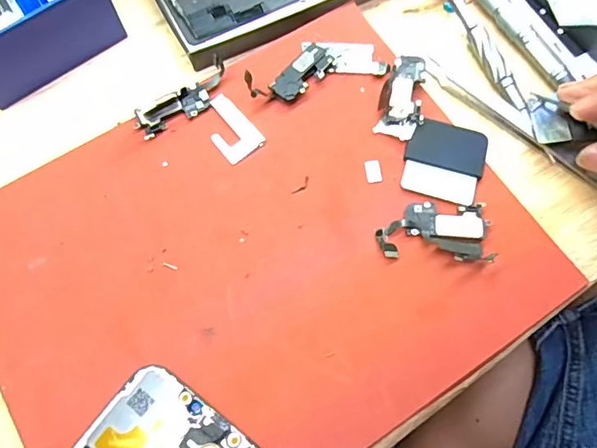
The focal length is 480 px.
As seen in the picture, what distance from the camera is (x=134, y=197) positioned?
23.8cm

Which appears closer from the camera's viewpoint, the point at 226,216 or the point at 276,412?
the point at 276,412

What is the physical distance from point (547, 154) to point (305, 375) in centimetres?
16.9

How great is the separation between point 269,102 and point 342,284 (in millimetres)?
103

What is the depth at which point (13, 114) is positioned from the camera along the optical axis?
26.3 cm

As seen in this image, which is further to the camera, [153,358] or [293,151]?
[293,151]

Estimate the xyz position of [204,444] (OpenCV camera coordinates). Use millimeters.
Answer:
(-38, 90, 196)

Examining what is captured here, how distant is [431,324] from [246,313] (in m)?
0.084

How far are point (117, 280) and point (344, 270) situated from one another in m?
0.106

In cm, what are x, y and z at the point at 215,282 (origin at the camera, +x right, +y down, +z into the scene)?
(-3.9, 2.7, 22.5)

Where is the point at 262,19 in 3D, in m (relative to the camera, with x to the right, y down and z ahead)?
(-0.020, -0.116, 0.273)

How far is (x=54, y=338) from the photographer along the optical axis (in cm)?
21.3

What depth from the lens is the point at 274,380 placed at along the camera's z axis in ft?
0.693

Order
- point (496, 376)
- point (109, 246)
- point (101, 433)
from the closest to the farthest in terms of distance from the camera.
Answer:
point (101, 433)
point (109, 246)
point (496, 376)

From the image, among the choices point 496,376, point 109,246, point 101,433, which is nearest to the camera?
point 101,433

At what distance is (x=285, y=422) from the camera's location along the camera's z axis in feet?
0.676

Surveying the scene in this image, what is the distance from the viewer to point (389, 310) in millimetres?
222

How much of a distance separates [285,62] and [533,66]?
13.9cm

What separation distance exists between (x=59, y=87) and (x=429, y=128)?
204 millimetres

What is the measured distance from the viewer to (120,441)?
0.202m

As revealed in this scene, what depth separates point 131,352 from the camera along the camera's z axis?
8.38 inches

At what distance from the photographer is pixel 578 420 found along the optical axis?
0.348 meters

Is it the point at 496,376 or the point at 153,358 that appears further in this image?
the point at 496,376
